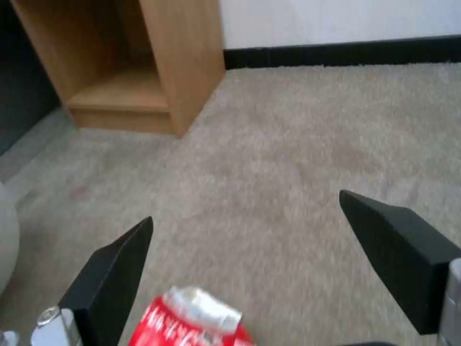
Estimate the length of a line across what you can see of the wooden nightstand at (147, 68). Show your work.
Real size ≈ 49.5 cm
Edges: (44, 68), (224, 68)
Apparent size = 224 - 44 = 180 px
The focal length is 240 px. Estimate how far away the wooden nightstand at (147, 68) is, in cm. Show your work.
Distance from the camera = focal length · real size / apparent size = 240 · 49.5 / 180 = 66.0 cm
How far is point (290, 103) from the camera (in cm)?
58.1
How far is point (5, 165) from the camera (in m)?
0.64
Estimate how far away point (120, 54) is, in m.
0.83
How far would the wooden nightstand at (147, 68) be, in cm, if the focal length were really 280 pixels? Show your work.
Distance from the camera = focal length · real size / apparent size = 280 · 49.5 / 180 = 77.0 cm
